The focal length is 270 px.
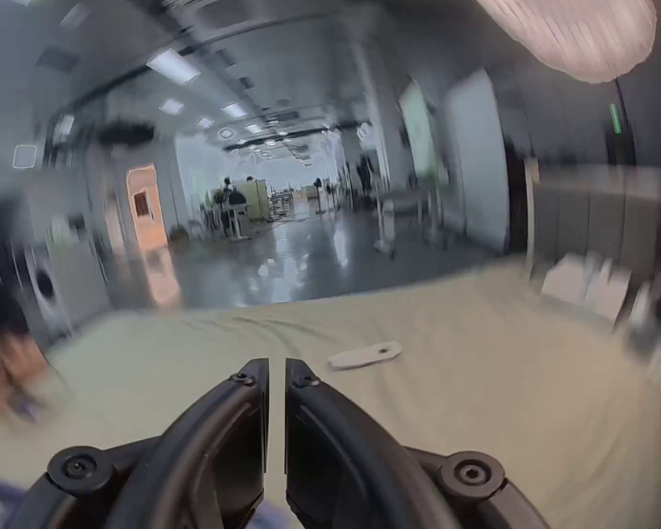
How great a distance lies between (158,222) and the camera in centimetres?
573.7

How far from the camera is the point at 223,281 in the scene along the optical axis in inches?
119.80

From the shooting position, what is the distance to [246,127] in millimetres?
5775

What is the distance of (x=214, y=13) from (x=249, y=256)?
11.323ft

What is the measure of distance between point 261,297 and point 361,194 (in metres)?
4.940

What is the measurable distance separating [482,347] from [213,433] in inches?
29.02

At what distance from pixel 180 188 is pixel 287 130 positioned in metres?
3.005

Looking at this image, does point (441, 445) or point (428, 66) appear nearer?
point (441, 445)

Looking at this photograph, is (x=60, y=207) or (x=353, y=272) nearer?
(x=353, y=272)

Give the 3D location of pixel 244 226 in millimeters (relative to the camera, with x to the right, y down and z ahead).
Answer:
(-1905, -837, 5783)

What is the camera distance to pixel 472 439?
388 millimetres

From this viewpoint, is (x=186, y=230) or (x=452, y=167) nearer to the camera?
(x=452, y=167)

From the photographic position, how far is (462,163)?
3.213m

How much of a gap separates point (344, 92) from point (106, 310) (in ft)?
22.080

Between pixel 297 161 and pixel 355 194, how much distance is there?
1.673 metres

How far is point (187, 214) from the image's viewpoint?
5.874m

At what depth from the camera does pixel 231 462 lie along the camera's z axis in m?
0.067

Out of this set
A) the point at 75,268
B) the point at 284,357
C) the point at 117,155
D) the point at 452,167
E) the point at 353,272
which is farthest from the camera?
the point at 117,155

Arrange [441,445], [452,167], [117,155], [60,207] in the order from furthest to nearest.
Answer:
[117,155] → [60,207] → [452,167] → [441,445]

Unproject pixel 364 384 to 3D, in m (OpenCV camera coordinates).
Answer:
(0.082, 0.270, 0.582)

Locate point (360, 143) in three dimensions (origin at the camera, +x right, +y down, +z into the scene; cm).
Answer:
(83.5, -300.4, 641.3)

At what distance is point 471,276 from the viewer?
1076 millimetres

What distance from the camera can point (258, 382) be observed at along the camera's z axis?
0.292 ft
